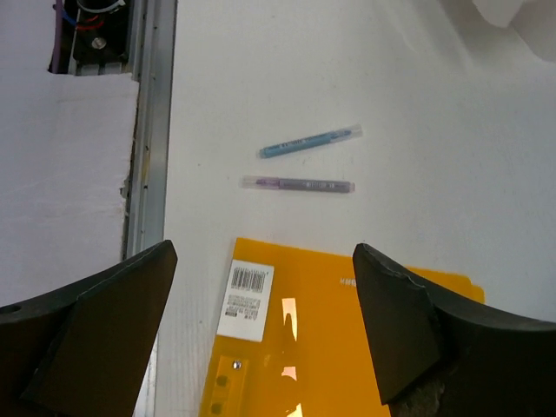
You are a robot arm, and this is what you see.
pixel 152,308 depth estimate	12.5 cm
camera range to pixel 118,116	41.0 cm
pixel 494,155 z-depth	38.3 cm
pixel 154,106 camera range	42.6 cm
